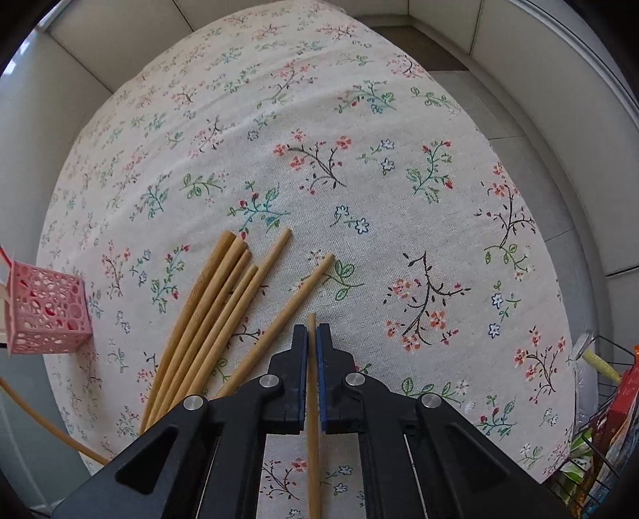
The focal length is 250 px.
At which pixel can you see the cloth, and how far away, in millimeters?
[399, 180], 142 millimeters

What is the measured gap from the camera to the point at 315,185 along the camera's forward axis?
151 millimetres

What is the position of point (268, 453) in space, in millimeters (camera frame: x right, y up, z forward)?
(-29, -121, 127)

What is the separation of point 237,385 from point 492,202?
20.6cm

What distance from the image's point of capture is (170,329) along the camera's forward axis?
0.154 metres

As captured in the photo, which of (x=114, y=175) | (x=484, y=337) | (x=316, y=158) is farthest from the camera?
(x=114, y=175)

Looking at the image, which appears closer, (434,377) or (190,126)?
(434,377)

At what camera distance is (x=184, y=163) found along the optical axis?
0.588 feet

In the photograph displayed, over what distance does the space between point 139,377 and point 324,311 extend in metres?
0.166

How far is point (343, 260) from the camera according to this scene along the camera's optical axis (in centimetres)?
14.1

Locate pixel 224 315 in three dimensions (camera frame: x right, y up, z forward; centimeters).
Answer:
(-5.5, -2.8, 14.4)

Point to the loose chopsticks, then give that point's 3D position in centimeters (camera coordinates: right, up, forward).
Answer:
(216, 315), at (-6.1, -2.9, 14.7)

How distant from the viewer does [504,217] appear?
0.124 metres

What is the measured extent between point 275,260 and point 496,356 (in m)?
0.153

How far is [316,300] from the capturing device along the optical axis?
139mm

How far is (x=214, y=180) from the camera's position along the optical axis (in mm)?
168

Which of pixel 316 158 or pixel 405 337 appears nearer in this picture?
pixel 405 337

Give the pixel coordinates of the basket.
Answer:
(48,315)

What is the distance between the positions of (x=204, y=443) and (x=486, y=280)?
0.530ft

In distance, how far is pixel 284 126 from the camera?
16.5cm
